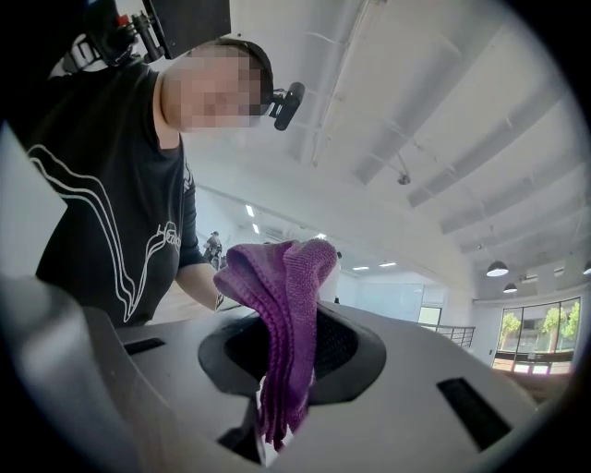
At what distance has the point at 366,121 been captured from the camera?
1.746 metres

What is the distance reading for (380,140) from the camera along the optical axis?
1.946 metres

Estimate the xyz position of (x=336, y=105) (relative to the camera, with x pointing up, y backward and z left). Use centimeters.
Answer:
(189.6, -162.1, -61.9)

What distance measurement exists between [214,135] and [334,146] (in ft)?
9.116

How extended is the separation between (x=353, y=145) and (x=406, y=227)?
2.338m

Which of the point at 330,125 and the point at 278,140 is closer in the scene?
the point at 330,125

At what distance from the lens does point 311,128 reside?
2.051m

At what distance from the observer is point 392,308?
14.561 feet

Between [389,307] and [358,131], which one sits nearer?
[358,131]

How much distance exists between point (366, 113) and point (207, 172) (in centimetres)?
334.0

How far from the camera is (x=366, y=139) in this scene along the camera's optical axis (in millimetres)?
2027

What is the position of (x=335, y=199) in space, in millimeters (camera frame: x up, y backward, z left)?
(681, -2837, -850)

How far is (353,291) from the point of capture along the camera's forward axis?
261.55 inches

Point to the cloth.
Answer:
[286,314]

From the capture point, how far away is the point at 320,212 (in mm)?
2745

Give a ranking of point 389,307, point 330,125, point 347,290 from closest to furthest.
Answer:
point 330,125, point 389,307, point 347,290

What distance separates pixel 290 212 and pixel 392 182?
93.37 inches

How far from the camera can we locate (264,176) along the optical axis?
2789 millimetres
